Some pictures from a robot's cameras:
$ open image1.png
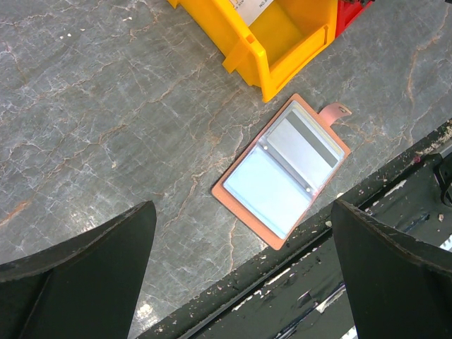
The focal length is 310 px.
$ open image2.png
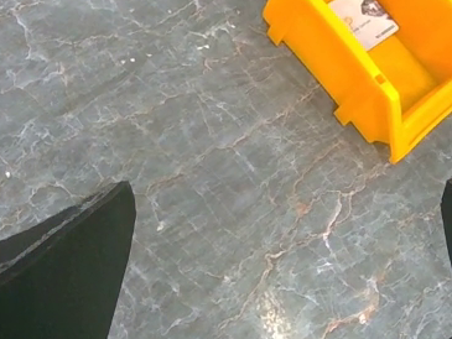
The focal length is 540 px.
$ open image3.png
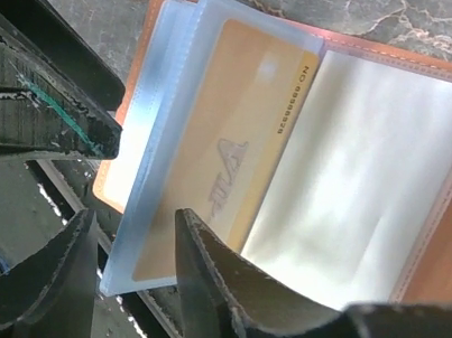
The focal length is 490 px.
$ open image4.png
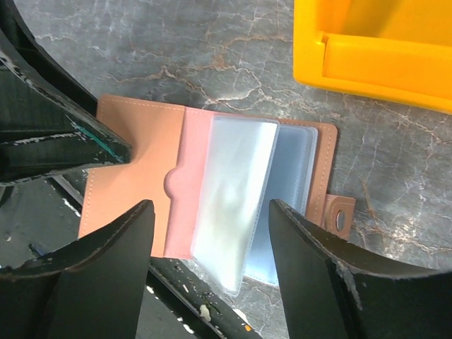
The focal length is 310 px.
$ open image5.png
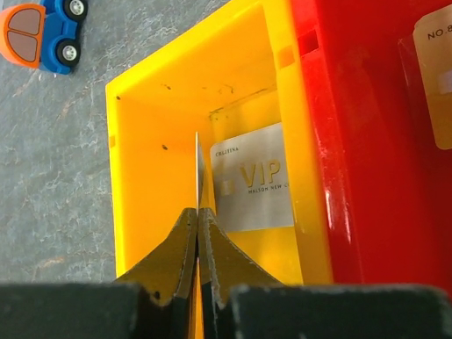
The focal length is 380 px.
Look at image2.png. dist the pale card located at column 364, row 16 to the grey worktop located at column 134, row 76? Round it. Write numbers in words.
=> eight inches
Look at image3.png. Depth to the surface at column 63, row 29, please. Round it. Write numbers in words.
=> seven inches
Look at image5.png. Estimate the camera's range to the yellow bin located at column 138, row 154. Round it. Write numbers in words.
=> eight inches
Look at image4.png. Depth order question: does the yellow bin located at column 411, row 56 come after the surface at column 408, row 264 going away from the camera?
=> yes
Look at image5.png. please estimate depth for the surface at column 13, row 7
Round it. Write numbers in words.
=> fourteen inches
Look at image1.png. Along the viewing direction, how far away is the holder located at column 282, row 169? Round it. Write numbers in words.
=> fourteen inches
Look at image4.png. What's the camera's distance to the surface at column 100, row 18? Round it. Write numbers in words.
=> ten inches
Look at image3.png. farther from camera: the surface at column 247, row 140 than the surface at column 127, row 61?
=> no
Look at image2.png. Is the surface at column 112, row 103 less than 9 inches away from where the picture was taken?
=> no
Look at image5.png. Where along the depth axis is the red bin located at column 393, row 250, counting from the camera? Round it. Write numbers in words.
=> five inches
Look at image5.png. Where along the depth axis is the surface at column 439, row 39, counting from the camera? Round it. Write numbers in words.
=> six inches
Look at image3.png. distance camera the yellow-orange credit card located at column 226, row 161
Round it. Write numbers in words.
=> six inches
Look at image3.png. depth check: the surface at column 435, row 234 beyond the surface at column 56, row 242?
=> yes
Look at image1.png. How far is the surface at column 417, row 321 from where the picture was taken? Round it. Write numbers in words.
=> three inches
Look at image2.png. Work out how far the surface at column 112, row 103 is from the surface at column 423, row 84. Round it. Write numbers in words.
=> eleven inches
